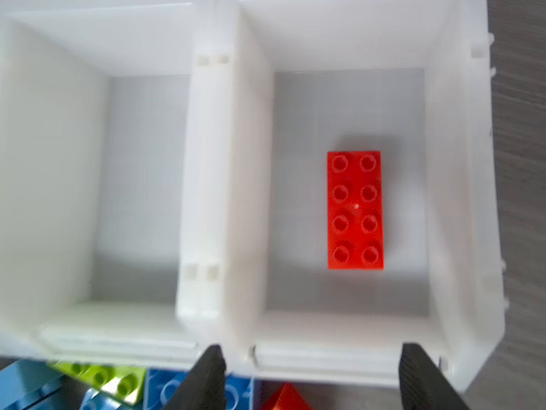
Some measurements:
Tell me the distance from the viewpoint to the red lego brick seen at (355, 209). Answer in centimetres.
The camera is 19.3 cm from the red lego brick seen at (355, 209).
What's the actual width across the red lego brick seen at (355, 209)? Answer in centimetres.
Around 3.1 cm, I'd say.
